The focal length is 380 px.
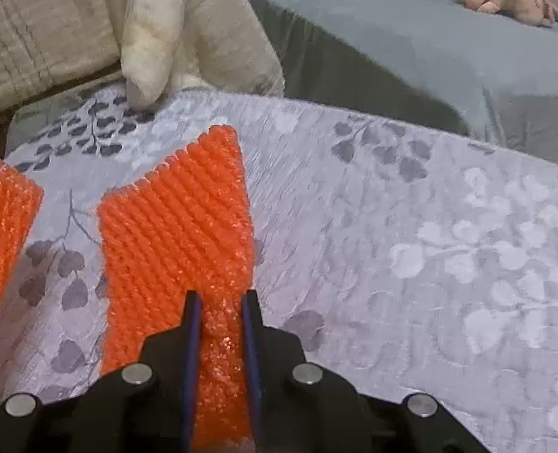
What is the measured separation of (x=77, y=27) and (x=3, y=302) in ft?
1.116

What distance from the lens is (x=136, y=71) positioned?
0.319 metres

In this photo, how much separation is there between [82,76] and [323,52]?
1.834 feet

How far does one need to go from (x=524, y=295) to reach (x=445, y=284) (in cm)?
5.4

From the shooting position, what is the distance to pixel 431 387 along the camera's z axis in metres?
0.160

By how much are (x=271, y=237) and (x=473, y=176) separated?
6.46 inches

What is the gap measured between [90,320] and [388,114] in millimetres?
574

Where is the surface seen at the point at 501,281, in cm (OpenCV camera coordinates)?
(13.5, 3.4, 19.6)

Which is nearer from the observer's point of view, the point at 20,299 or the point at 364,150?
the point at 20,299

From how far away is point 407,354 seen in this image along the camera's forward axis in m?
0.174

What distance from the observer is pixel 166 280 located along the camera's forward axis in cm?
15.0

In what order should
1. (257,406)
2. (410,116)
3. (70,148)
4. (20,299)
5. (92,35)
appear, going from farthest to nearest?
(410,116) → (92,35) → (70,148) → (20,299) → (257,406)

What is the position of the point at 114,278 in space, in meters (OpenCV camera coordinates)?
(-0.082, 0.027, 0.175)

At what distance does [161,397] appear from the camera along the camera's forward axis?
0.072 metres

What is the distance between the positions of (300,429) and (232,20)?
496 millimetres

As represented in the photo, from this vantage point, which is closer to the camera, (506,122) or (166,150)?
(166,150)

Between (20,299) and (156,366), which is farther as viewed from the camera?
(20,299)

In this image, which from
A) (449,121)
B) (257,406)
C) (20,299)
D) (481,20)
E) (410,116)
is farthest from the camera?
(481,20)

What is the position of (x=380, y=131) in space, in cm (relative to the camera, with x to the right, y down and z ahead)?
(8.7, -7.8, 30.1)

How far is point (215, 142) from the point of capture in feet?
0.576

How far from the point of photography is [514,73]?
1.654ft

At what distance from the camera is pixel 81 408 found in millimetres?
62

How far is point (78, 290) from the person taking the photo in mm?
209
